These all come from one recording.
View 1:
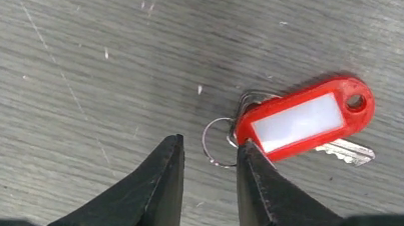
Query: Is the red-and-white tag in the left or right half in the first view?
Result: right
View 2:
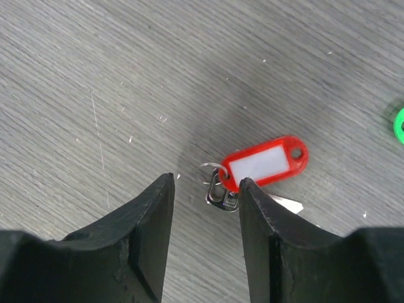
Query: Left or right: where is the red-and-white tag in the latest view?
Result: right
